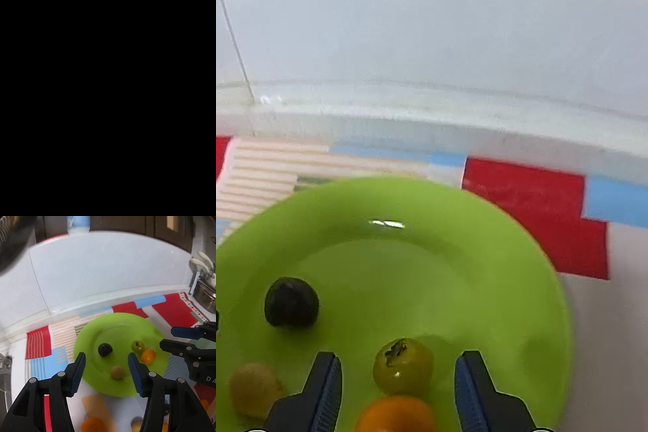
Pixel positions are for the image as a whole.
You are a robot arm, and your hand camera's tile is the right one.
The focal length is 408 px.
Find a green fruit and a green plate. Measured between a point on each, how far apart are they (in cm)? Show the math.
Green fruit: at (404, 364), depth ≈ 17.7 cm
Green plate: at (498, 262), depth ≈ 22.3 cm
Difference in the image plane ≈ 7.0 cm
Depth difference = 22.3 − 17.7 = 4.6 cm
Straight-line distance = √(difference in the image plane² + depth difference²) = √(7.0² + 4.6²) = 8.4 cm
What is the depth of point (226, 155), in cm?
32.4
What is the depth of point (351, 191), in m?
0.265
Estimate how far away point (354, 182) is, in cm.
26.7
